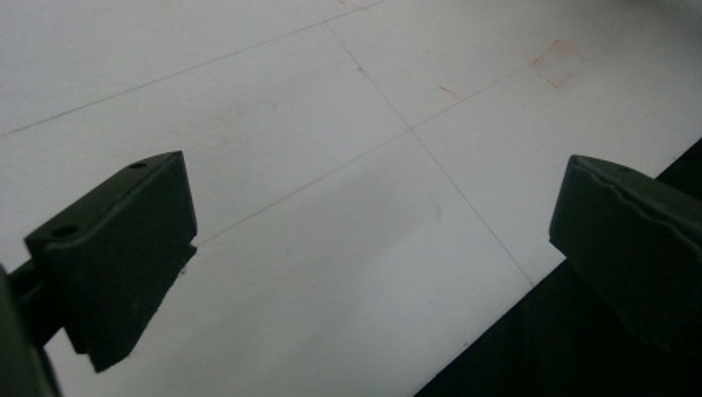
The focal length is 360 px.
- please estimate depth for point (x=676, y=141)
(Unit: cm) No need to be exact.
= 24
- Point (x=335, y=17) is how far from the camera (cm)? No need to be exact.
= 23
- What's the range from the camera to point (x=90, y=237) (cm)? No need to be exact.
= 6
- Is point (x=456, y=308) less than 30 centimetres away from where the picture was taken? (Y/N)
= Y.
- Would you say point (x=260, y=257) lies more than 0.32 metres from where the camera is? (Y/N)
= N.
